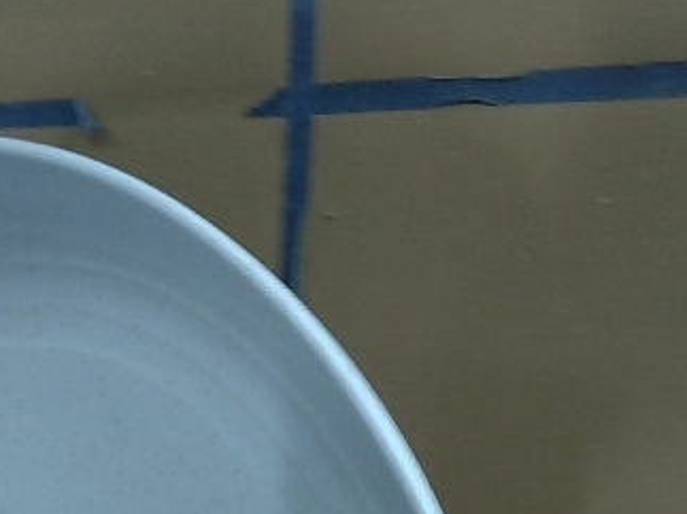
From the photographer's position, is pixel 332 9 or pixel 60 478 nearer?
pixel 60 478

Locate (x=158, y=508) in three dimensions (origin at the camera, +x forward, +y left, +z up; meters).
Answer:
(0.186, 0.035, -0.047)

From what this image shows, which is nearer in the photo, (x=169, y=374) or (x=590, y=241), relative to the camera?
(x=169, y=374)

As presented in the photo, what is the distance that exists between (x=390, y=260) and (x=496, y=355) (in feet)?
0.145

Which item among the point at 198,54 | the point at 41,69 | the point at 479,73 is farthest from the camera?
the point at 41,69

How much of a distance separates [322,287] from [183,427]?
0.412 feet

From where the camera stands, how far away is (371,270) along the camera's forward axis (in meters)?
0.299

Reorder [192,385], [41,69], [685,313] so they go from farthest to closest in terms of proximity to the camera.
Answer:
[41,69]
[685,313]
[192,385]

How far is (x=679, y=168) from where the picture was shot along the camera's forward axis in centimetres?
26.1

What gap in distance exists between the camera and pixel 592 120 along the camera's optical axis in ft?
0.896

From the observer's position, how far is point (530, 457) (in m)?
0.271

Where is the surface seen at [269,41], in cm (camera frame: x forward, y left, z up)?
(32.2, 2.4, 6.9)

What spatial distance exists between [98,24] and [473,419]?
0.192 meters

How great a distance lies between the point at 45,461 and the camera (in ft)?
0.642

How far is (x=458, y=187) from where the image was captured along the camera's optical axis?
289mm

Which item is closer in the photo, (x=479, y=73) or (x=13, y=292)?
(x=13, y=292)

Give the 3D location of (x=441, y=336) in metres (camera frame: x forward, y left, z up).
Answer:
(0.288, -0.029, -0.024)

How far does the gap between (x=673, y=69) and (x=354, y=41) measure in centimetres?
9.8

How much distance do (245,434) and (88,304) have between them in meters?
0.040

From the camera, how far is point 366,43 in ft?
1.005

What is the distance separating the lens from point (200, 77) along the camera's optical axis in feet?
1.091

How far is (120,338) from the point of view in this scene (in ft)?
0.622
